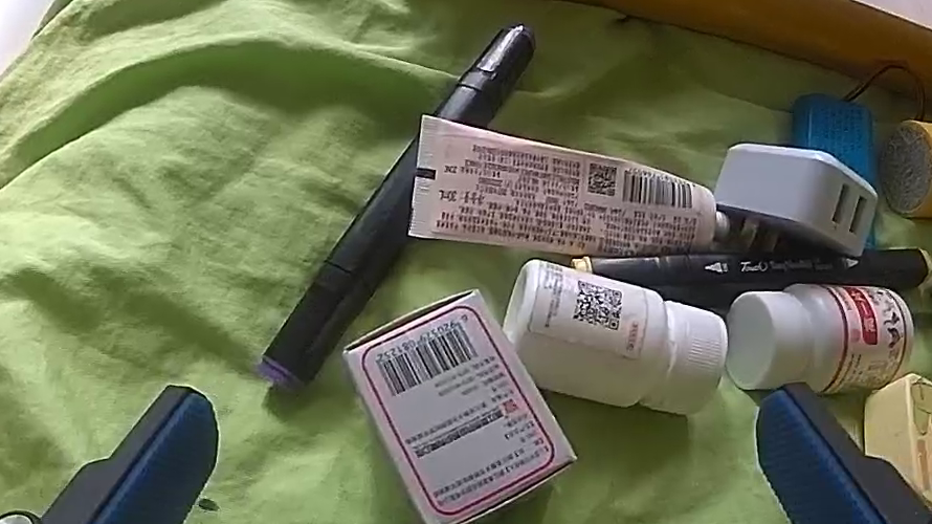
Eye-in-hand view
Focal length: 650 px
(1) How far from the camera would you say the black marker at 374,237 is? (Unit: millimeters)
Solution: 180
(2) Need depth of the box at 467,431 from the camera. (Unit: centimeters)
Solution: 12.7
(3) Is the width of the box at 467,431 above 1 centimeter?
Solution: Yep.
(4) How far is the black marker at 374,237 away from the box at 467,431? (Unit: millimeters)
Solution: 71
